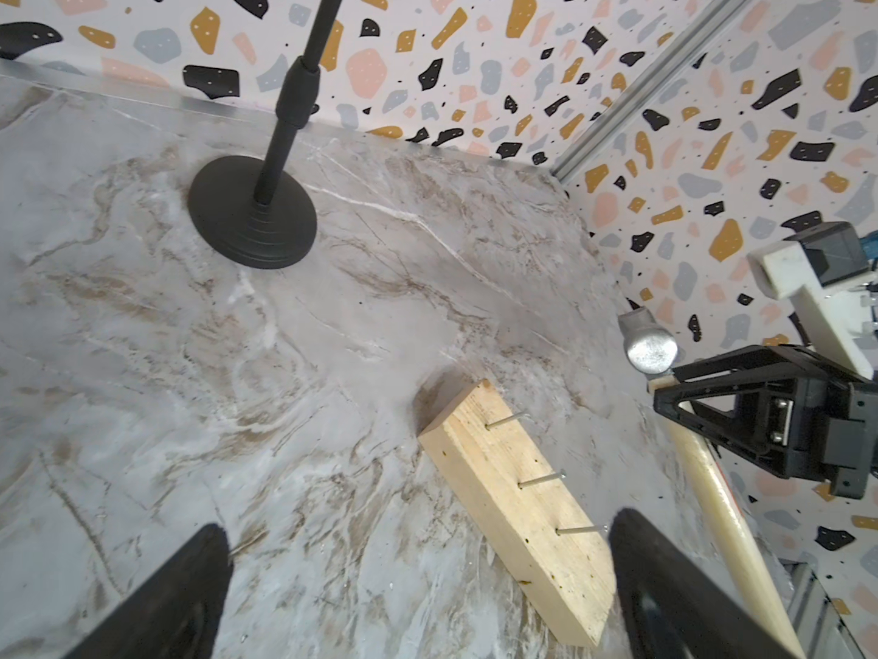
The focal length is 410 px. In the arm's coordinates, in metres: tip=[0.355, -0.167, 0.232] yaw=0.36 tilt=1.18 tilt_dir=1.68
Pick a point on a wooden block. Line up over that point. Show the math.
Wooden block: pixel (560, 566)
Spot straight below the gripper: (222, 601)
Gap right in the picture ≈ 0.248 m
Gap up in the picture ≈ 0.026 m
Picture right, in the arm's axes = (cos(yaw), sin(yaw)) = (cos(0.36), sin(0.36)) = (0.936, 0.352)
Picture up, in the arm's axes = (-sin(yaw), cos(yaw)) = (-0.352, 0.936)
Move = gap right × picture right + gap up × picture up = 0.248 × (0.936, 0.352) + 0.026 × (-0.352, 0.936) = (0.223, 0.112) m
Target = tip + move = (0.355, -0.167) + (0.223, 0.112) = (0.578, -0.055) m
Length of the move = √(0.223² + 0.112²) = 0.250 m
Lined up before moving (within 0.02 m)? 0.250 ≥ 0.02, so no
